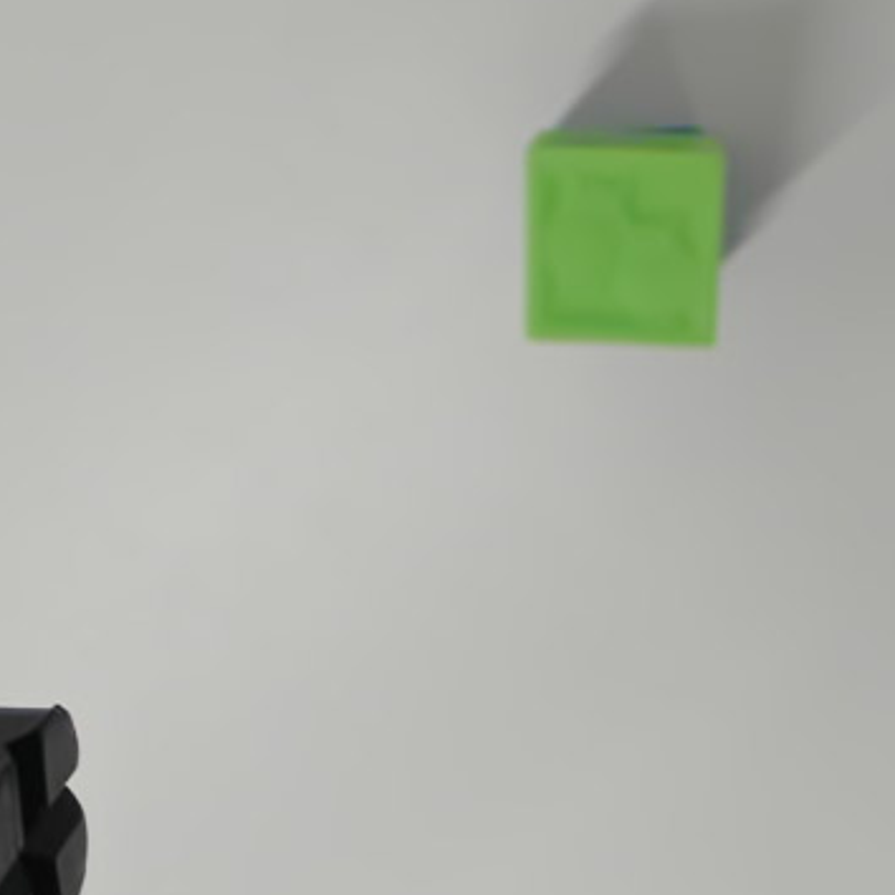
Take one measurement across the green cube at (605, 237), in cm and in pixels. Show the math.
Actual span ≈ 5.3 cm
Edge pixels: (529, 237), (721, 237)
Span in the image = 721 - 529 = 192 px
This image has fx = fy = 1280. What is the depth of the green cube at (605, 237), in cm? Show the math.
Depth = focal length × actual span / span in the image = 1280 × 5.3 / 192 = 35.3 cm
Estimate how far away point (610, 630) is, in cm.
50.2
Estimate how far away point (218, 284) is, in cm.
46.3
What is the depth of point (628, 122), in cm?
44.5
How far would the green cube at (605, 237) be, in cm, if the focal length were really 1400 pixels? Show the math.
Depth = focal length × actual span / span in the image = 1400 × 5.3 / 192 = 38.6 cm
